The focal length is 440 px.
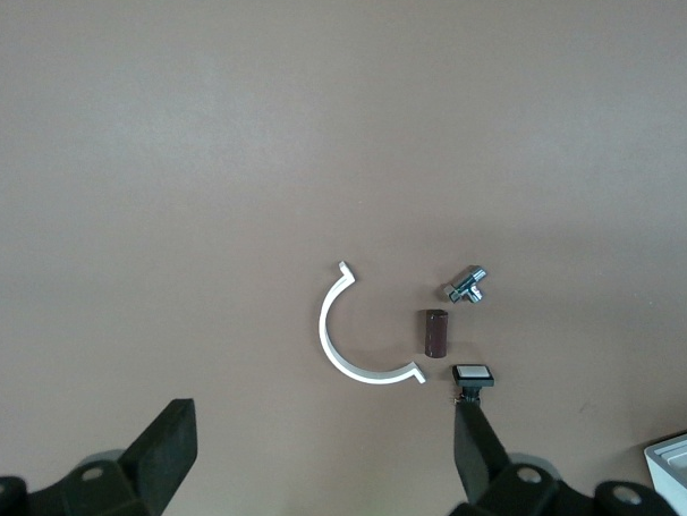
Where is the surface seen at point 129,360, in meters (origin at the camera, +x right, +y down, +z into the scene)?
(-0.303, 0.145, 0.624)

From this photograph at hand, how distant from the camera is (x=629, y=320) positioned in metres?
0.604

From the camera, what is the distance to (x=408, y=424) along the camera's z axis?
25.07 inches

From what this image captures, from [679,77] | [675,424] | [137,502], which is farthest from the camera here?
[675,424]

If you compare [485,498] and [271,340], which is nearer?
[485,498]

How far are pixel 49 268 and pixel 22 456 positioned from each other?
0.965 ft

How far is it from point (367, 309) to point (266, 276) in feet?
0.475

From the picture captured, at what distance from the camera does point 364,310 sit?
0.606 metres

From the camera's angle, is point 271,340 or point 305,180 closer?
point 305,180

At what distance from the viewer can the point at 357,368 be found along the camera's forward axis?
62.1 centimetres

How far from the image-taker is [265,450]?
2.125ft

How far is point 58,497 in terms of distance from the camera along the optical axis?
10.4 centimetres

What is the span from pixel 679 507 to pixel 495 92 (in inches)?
23.83

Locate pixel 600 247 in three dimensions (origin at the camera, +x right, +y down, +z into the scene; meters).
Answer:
(0.349, -0.014, 0.586)

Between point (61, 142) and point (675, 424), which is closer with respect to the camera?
point (61, 142)

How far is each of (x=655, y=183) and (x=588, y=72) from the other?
173 millimetres

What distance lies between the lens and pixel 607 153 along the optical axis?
22.18 inches

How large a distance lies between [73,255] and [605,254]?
2.374 ft

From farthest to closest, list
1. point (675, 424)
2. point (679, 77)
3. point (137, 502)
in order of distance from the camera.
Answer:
point (675, 424) → point (679, 77) → point (137, 502)

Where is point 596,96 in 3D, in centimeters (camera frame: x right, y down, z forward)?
(32.4, -20.6, 55.1)

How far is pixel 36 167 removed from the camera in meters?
0.576

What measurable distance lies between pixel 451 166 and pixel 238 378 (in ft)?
1.361

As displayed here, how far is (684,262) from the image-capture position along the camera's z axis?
1.930ft
